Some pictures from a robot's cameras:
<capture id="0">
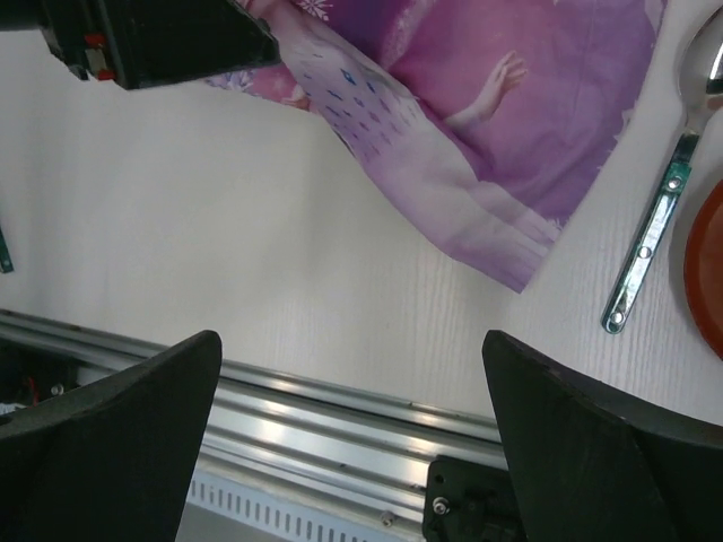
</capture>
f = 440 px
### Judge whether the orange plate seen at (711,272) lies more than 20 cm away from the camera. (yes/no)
yes

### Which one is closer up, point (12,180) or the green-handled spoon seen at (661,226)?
green-handled spoon seen at (661,226)

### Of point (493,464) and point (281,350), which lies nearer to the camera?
point (493,464)

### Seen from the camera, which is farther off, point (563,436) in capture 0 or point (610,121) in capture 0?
point (610,121) in capture 0

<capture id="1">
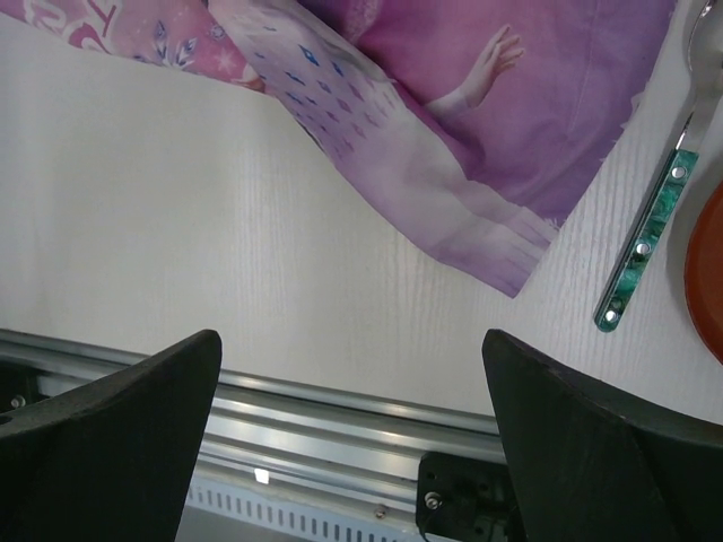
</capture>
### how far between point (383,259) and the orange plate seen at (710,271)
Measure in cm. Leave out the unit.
19.9

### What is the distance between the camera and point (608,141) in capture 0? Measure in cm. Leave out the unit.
29.0

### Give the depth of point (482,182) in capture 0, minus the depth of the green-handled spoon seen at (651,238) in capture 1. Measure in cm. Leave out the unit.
5.6

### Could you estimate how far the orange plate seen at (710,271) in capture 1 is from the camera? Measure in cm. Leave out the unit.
25.8

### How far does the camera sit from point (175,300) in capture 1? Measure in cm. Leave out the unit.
38.4

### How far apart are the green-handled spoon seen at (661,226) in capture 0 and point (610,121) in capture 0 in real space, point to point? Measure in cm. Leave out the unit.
7.6

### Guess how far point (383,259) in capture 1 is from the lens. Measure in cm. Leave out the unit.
31.9

